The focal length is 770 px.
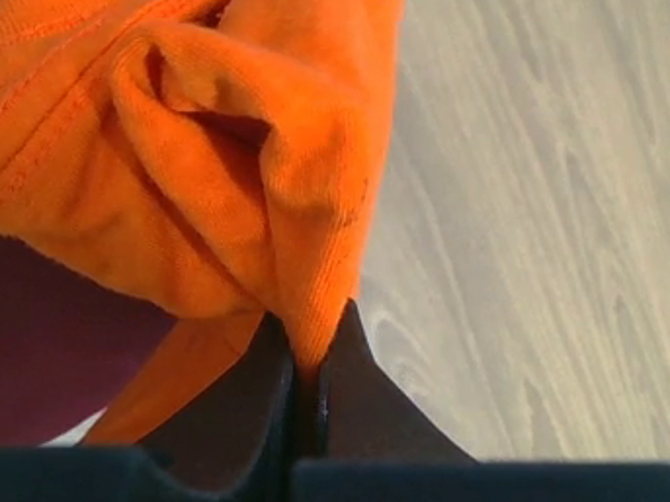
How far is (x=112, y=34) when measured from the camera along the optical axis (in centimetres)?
12.5

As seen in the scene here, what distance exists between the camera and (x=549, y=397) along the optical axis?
53.5 centimetres

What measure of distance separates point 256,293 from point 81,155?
37 millimetres

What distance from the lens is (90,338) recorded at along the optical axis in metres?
0.332

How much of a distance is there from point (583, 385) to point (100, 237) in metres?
0.478

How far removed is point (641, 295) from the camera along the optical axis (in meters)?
0.556

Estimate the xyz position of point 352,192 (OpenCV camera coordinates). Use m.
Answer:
(0.003, -0.009, 0.116)

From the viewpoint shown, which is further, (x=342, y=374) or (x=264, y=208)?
(x=264, y=208)

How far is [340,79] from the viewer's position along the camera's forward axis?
4.78 inches

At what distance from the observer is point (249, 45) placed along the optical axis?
0.117 metres

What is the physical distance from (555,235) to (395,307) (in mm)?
127

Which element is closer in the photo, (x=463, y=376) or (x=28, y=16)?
(x=28, y=16)

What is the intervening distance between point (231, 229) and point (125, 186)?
2.1 centimetres

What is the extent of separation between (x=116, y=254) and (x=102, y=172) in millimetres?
15

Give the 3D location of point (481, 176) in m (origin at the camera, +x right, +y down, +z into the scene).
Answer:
(0.090, -0.046, 0.468)

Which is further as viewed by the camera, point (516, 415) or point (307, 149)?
point (516, 415)

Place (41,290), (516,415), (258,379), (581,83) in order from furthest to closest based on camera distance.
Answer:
(516,415) → (581,83) → (41,290) → (258,379)

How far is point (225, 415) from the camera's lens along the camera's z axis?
0.089m

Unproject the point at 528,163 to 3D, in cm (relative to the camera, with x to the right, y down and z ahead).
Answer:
(12.3, -5.6, 48.1)

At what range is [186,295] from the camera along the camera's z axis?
0.137m

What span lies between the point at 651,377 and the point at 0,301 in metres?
0.468

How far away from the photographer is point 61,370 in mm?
327

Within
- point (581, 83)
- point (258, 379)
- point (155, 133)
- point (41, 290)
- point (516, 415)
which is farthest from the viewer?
point (516, 415)
